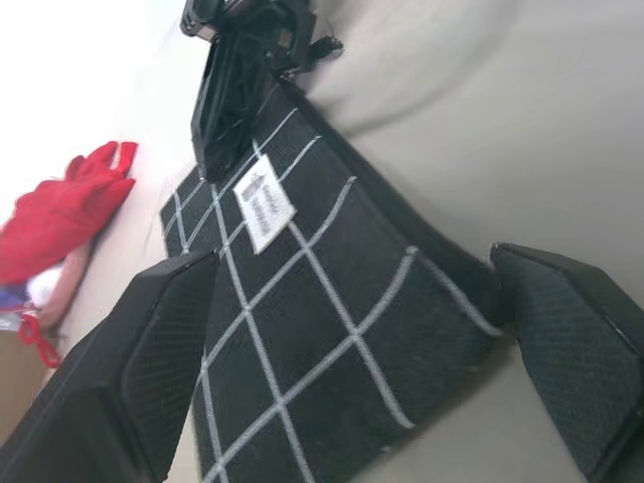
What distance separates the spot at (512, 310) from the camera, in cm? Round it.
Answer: Around 9cm.
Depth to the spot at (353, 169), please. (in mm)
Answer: Around 151mm.
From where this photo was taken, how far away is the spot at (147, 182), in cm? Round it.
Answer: Around 45cm.
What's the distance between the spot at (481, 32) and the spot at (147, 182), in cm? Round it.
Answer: Around 39cm.
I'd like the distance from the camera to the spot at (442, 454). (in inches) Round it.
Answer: Around 4in.
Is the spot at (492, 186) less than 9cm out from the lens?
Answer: Nope.
